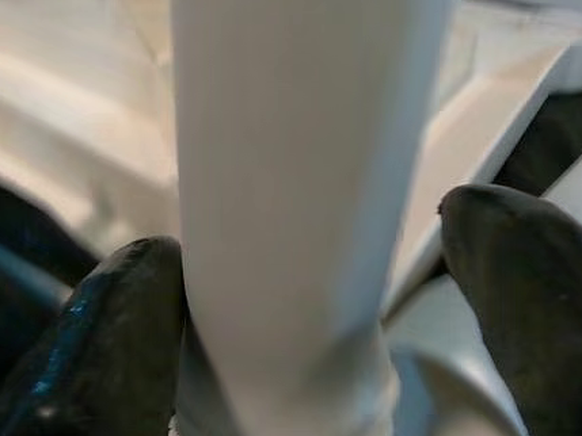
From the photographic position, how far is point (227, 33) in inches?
2.31

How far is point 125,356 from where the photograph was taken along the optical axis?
0.217 ft

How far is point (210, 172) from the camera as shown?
0.07 meters

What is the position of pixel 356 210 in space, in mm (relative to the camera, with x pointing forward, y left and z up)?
(73, -9, 1)

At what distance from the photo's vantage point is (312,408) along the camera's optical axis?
90mm

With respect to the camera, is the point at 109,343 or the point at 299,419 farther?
the point at 299,419

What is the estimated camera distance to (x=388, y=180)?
7.4 centimetres

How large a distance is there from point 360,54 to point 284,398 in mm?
55

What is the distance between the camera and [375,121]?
66 millimetres

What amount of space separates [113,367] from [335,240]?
32 millimetres

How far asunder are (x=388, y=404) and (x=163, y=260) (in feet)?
0.16

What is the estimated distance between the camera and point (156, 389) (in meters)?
0.07

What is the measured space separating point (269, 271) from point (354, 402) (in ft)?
0.10

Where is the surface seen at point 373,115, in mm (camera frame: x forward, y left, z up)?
(65, -10, 12)

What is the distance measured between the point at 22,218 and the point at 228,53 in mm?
129

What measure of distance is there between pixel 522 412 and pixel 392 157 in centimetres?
3.8

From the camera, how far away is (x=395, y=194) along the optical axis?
76 mm

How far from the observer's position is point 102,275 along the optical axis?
0.07 metres

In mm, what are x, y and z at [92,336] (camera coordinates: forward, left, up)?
(65, 23, -14)

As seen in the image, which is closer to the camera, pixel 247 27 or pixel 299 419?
pixel 247 27

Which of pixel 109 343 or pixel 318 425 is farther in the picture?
pixel 318 425
